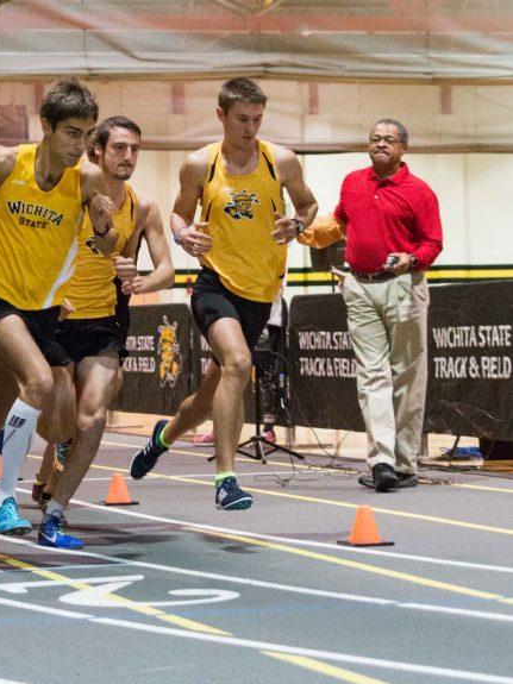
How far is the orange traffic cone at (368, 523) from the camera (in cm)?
1460.2
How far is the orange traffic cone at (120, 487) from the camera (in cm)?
1887.5
